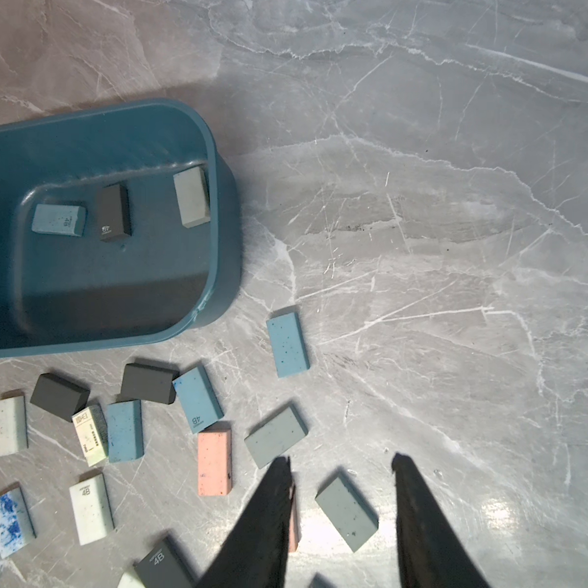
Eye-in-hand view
Q: Which half of the photo, left or right, would you crop off to get rid of the light blue eraser near (194, 390)? Return JSON.
A: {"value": "left"}
Q: Would a gripper entering from the right border of the photo reach the pale gray eraser near (188, 180) sooner than one entering from the left border? Return JSON.
A: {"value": "no"}
Q: Tearing strips off a print of this image starting at its top, which of the pink eraser near (214, 458) or the pale gray eraser near (188, 180) is torn away first? Return JSON.
A: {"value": "the pale gray eraser"}
Q: If the picture were gradually cropped from its left side, which of the pale gray eraser near (188, 180) or the grey-teal eraser near (341, 503) would survive longer? Return JSON.
A: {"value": "the grey-teal eraser"}
Q: Which of the pink eraser near (214, 458) or the grey-teal eraser near (341, 503) would come nearer the other if slid leftward in the camera's view? Return JSON.
A: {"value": "the grey-teal eraser"}
